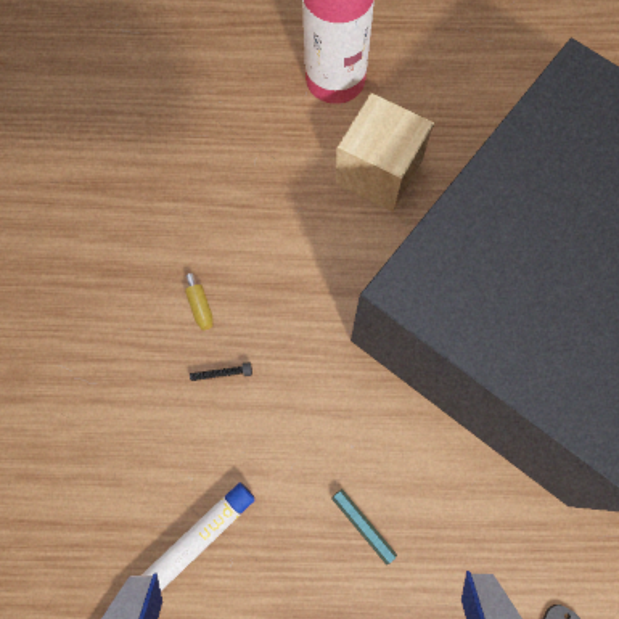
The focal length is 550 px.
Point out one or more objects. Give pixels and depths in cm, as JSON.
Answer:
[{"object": "plug", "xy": [198, 303], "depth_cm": 37.3}, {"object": "bolt", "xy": [224, 372], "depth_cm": 36.4}, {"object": "box", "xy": [586, 286], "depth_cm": 28.1}, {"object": "block", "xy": [381, 151], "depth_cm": 36.5}, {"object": "bottle", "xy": [338, 0], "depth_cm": 34.6}, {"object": "marker", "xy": [201, 534], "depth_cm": 32.5}]

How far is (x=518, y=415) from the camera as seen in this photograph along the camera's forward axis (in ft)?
0.872

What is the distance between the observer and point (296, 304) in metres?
0.384

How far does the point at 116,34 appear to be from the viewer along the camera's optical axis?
1.499 ft

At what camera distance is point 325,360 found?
37.1 cm

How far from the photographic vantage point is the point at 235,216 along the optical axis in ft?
1.332

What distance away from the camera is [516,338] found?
27.4 centimetres

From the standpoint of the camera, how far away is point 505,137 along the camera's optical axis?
309mm

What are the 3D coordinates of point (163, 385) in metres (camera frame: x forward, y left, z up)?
(0.369, 0.098, -0.051)

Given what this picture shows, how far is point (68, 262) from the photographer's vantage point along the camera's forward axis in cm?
39.8

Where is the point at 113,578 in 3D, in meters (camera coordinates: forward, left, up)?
(0.332, 0.121, -0.167)
